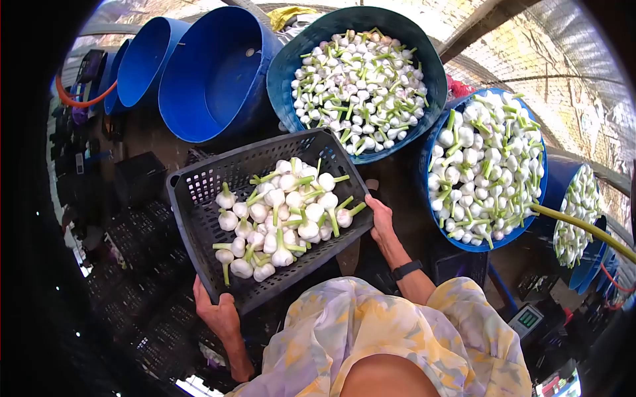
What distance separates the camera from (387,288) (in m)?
0.405

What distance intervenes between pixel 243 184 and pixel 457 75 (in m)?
1.154

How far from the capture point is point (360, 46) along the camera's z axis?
2.144ft

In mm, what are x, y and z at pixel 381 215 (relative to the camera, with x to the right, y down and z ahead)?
(107, 25, 483)

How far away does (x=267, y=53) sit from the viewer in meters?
0.533

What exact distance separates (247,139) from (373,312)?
98.7 centimetres

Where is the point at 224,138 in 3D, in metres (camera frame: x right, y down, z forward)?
(-0.475, -0.282, 0.731)

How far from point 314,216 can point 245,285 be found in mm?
266

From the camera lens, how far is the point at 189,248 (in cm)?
28.0

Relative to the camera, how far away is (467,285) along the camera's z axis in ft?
0.914

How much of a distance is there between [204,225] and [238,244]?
12.2cm

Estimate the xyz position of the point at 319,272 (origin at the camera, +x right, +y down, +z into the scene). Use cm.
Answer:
(-6.3, 23.0, 67.4)

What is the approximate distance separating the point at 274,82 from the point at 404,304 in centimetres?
75.3

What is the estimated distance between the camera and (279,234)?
469 mm

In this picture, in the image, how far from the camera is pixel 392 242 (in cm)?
44.9

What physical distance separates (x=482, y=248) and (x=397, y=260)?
1.697ft

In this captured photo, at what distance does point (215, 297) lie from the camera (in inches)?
10.91

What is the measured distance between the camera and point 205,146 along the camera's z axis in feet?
2.338
